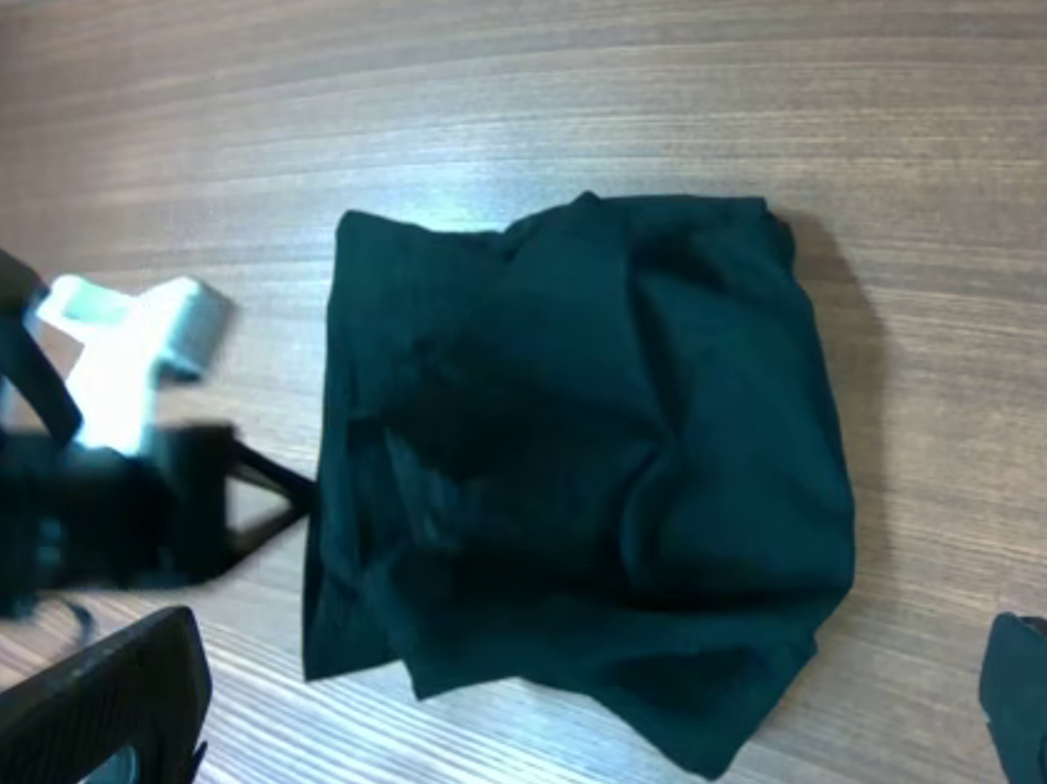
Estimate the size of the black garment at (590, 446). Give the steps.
True span: about 23.6 cm
Edges: (568, 690), (613, 200)
Apparent span = sqrt((613 - 568)^2 + (690 - 200)^2) = 492 px
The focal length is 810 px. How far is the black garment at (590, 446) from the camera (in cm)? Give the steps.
Depth = focal length * true span / apparent span = 810 * 23.6 / 492 = 38.9 cm
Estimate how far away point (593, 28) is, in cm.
49.8
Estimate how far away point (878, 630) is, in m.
0.38
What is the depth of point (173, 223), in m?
0.64
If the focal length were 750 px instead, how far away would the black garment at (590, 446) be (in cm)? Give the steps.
Depth = focal length * true span / apparent span = 750 * 23.6 / 492 = 36.0 cm
